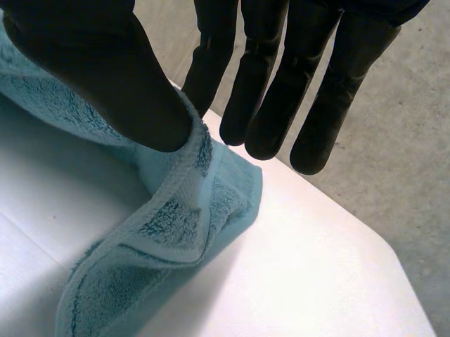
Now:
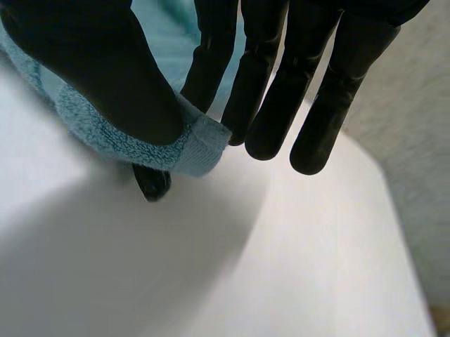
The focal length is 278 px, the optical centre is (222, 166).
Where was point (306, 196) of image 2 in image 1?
[350, 320]
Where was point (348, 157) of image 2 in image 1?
[364, 246]
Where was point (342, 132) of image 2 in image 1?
[350, 213]
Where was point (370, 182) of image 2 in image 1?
[390, 271]
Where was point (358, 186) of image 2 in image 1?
[382, 282]
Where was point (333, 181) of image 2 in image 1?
[363, 286]
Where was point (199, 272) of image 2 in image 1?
out of view
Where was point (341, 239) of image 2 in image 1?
out of view
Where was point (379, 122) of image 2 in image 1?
[385, 204]
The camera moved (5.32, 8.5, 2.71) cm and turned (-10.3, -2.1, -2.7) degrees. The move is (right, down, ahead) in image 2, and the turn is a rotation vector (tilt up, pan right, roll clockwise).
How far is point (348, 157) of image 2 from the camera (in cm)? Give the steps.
In image 1: (364, 246)
Lens distortion: small
Corrected for the turn = (364, 246) rotated by (10.3, 2.1, 2.7) degrees = (369, 202)
Disparity in y = 202 - 157 = 45 px
Pixels from centre = 202 - 166 = 36 px
Depth = (focal length * move down - pixels from centre * move ahead) / disparity = (278 * 8.5 - 36 * 2.71) / 45 = (2363 - 97.56) / 45 = 2265.44 / 45 = 50.3 cm
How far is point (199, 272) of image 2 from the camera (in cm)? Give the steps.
In image 1: out of view, so can't triangulate
Depth ≈ 14.5 cm
